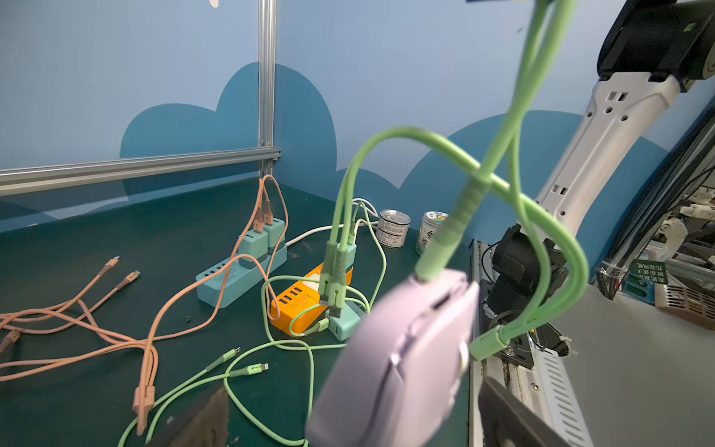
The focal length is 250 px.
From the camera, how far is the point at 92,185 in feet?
1.490

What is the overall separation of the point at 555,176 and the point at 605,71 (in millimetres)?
115

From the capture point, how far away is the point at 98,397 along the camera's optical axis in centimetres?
22.0

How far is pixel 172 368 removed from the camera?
9.91 inches

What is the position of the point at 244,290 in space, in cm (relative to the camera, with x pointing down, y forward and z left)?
(6.5, 35.2, 15.3)

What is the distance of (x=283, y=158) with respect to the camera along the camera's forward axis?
2.682 ft

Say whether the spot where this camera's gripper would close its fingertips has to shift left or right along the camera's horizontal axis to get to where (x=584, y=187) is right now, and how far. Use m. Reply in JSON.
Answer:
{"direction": "right", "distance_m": 0.284}

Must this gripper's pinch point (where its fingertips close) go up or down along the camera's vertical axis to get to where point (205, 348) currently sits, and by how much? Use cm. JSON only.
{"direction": "down", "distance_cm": 6.0}

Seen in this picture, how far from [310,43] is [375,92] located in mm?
219

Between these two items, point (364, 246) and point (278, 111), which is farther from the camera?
point (278, 111)

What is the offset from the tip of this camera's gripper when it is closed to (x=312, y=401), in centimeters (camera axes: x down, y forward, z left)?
(10.0, 15.6, 4.1)

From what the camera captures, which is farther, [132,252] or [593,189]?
[132,252]

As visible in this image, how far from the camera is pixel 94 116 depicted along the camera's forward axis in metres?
0.456

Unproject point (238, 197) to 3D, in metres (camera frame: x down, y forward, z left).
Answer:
(-0.101, 0.624, 0.286)

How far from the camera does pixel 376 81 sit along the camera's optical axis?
653 millimetres

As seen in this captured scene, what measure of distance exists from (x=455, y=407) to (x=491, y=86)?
2.035 ft

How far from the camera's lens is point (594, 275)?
58.1cm

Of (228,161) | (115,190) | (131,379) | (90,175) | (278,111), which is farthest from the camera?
(278,111)

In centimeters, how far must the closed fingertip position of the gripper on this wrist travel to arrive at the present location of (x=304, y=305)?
23.2

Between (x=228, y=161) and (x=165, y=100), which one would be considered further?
(x=228, y=161)

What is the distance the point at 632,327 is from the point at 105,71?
3.533 feet

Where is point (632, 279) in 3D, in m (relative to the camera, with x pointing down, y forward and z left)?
(0.083, 0.601, -0.678)

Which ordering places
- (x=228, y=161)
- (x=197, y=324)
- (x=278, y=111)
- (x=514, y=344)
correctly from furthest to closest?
(x=278, y=111)
(x=228, y=161)
(x=514, y=344)
(x=197, y=324)

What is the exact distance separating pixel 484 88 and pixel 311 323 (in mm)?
617

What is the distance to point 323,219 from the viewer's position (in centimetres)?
60.7

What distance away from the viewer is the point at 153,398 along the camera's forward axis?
222 millimetres

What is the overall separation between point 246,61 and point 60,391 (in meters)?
0.746
